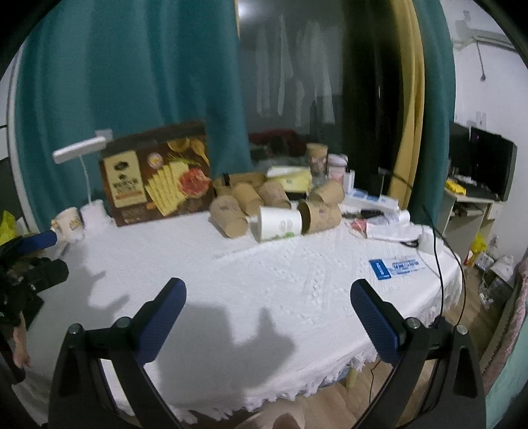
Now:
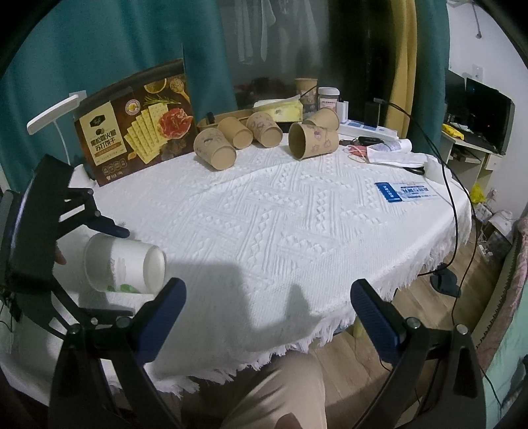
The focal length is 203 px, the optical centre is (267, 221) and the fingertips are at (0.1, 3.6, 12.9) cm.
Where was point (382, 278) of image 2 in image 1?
[365, 345]
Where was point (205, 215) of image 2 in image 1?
[217, 282]
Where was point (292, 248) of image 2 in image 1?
[289, 320]
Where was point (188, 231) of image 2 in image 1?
[202, 293]
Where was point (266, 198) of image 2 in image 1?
[271, 272]
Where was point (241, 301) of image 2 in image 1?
[243, 358]
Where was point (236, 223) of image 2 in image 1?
[244, 292]
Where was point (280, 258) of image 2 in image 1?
[278, 328]
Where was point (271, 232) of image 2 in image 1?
[272, 304]
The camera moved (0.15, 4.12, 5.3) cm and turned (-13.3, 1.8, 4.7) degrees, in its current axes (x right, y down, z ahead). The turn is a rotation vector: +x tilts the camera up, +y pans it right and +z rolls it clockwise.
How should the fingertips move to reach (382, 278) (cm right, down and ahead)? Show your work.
Match in image 1: (365, 345)
Lens distortion: too large to triangulate
Estimated depth ~ 19.3 cm
Right of the camera ~ 12.8 cm
Down from the camera ~ 6.3 cm
Offset = (right, down, depth) - fingertips = (12.8, 6.3, 19.3) - (0.1, 3.6, 12.9) = (12.7, 2.7, 6.4) cm
Would closing now pinch that exact spot? no
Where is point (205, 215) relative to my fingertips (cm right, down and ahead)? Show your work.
Match in image 1: (217, 282)
Lens distortion: too large to triangulate
Estimated depth ~ 28.8 cm
Right of the camera ~ -9.1 cm
Down from the camera ~ -0.8 cm
Offset = (right, down, depth) - fingertips = (-9.1, -0.8, 28.8) - (0.1, 3.6, 12.9) = (-9.2, -4.4, 15.9) cm
Would closing now pinch that exact spot? no
